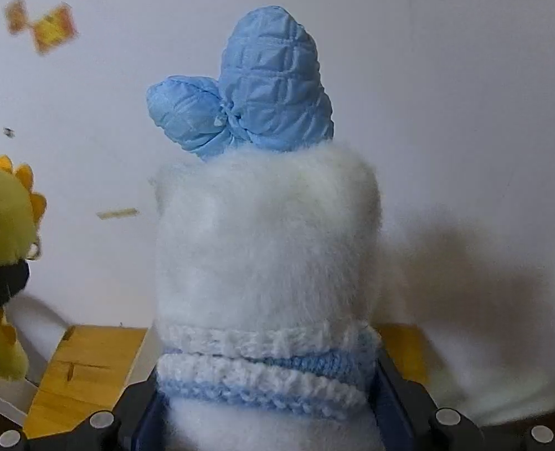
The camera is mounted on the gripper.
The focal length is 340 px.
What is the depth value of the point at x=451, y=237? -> Around 15.0 inches
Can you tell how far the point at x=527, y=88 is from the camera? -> Around 10.4 inches
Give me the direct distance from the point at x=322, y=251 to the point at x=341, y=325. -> Around 0.8 inches
